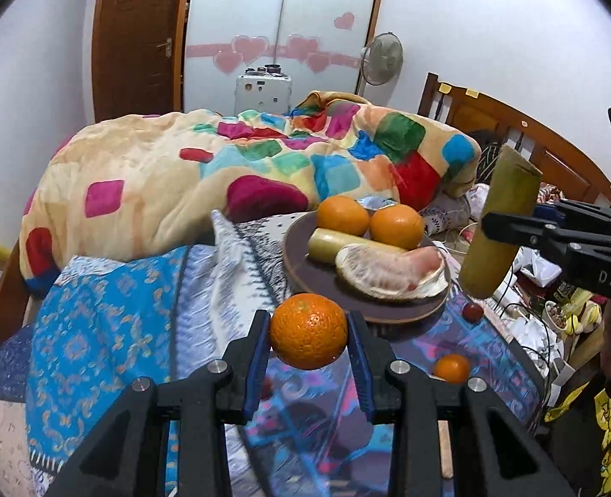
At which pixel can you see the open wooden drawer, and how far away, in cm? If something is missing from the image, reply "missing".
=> missing
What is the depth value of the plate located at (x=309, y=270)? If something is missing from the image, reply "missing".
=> 27.0 cm
